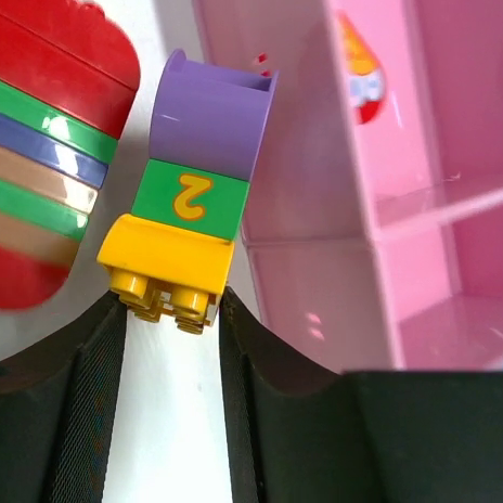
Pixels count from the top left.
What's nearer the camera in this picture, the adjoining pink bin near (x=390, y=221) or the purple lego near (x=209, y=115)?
The purple lego.
